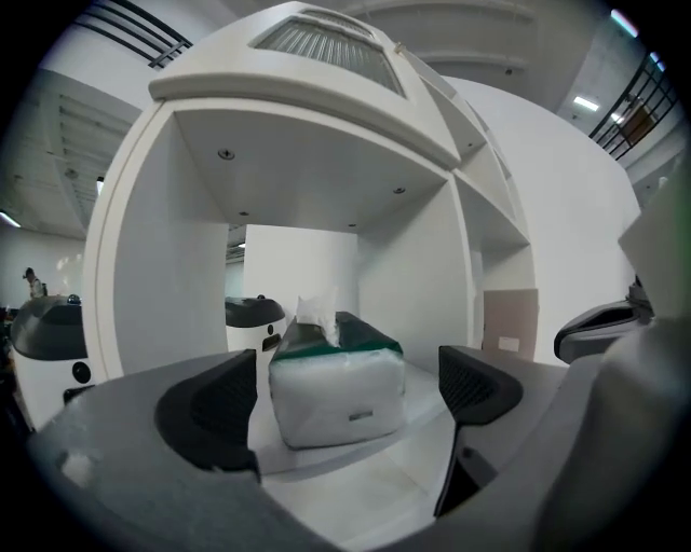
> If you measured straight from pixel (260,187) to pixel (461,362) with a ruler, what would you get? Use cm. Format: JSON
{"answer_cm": 23.2}
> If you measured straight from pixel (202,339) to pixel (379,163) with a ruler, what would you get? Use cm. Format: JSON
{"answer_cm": 26.1}
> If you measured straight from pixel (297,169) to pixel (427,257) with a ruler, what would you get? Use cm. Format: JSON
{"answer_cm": 17.1}
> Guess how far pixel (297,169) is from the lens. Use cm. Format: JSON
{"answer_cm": 13.8}
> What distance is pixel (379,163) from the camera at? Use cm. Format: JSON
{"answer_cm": 13.4}
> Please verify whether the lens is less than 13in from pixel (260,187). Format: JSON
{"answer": true}
